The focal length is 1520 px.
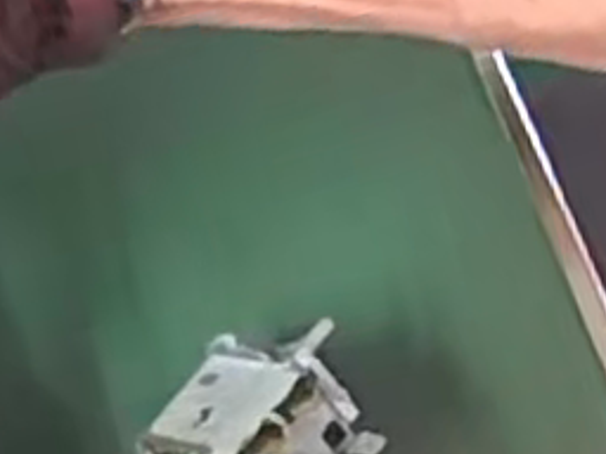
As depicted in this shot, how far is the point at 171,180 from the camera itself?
0.431 meters

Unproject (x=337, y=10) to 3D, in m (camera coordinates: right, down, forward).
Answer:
(0.009, -0.054, 0.389)

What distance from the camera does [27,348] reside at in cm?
42.6

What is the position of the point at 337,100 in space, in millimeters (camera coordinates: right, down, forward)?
(10, -36, 436)

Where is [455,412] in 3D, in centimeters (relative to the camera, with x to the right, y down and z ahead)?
(4.2, 5.1, 41.4)

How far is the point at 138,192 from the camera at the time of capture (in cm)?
43.0

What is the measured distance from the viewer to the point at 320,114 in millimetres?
436

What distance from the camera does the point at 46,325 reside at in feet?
1.402

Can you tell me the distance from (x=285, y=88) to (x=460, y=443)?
0.110m

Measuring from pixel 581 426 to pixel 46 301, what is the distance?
0.497 ft

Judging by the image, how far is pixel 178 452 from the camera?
367 mm

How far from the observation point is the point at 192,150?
16.98 inches

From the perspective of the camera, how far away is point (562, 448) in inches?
16.01

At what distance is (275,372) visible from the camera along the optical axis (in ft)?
1.198
